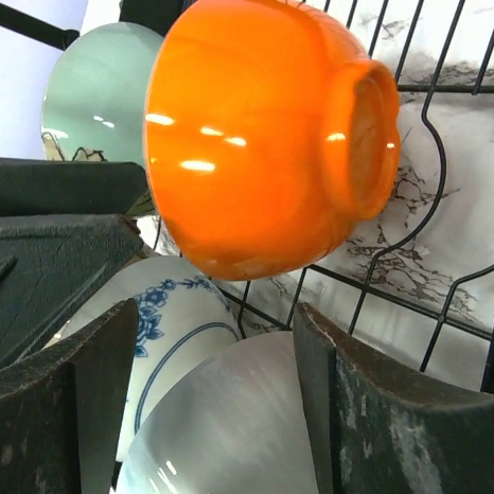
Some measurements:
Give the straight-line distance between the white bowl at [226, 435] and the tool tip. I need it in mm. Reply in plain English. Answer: Measured from the fingertips, the white bowl at [226, 435] is 41 mm away.
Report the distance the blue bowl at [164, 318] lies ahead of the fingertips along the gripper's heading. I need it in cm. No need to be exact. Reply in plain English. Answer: The along-axis distance from the fingertips to the blue bowl at [164, 318] works out to 2 cm.
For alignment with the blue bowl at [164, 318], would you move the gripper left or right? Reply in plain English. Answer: To bring the tool in line with the blue bowl at [164, 318], nudge it left.
